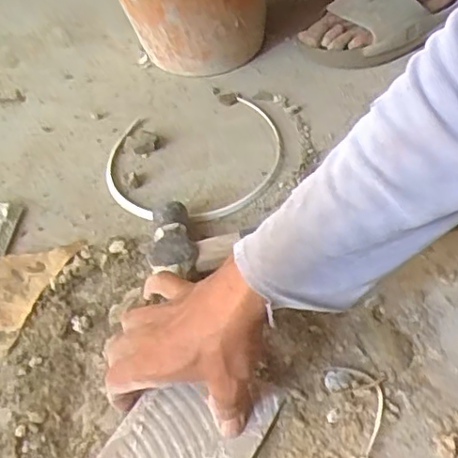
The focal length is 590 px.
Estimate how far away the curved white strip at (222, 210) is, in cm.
63.8
